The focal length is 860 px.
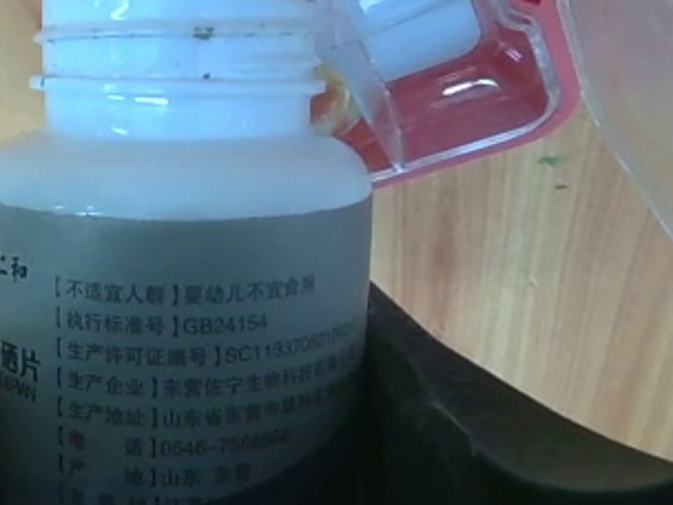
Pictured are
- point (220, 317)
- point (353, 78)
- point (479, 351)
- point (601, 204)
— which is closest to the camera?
point (220, 317)

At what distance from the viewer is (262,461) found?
9.7cm

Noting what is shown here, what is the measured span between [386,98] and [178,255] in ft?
0.26

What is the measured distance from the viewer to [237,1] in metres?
0.09

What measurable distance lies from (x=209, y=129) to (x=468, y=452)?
0.04m

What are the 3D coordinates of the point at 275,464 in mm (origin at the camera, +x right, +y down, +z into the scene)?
(-7, 23, 98)

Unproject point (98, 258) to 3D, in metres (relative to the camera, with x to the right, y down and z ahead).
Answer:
(-0.025, 0.001, 0.089)

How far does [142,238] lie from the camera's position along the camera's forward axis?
88 millimetres

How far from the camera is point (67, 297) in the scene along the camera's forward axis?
0.09 m

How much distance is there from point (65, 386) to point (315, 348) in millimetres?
28

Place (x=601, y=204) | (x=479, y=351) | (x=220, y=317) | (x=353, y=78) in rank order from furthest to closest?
(x=479, y=351) → (x=601, y=204) → (x=353, y=78) → (x=220, y=317)

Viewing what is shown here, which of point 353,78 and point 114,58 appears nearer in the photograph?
point 114,58

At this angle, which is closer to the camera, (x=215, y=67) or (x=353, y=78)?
(x=215, y=67)

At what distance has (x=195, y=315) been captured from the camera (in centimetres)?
9.1

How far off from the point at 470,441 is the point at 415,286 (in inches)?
5.65

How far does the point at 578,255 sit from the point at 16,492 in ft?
0.50

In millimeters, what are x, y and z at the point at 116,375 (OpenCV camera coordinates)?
(-24, 13, 91)

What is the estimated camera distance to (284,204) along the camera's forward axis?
0.09 metres

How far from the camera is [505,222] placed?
0.20 m

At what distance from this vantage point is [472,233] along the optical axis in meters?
0.21

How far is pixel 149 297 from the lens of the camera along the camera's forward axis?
0.09 meters

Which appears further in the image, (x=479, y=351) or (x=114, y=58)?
(x=479, y=351)

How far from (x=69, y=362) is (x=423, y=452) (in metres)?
0.04
